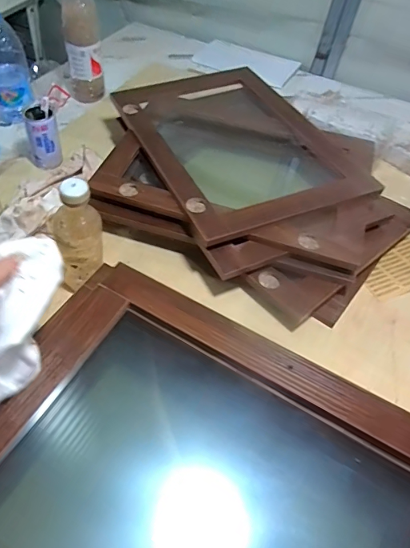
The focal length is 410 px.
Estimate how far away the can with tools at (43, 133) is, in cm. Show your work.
Edge pixels: (42, 98), (56, 167)
True size ≈ 14.7 cm
Size in the image = sqrt((56 - 42)^2 + (167 - 98)^2) = 70 px
Depth = focal length * true size / size in the image = 410 * 14.7 / 70 = 86.1 cm
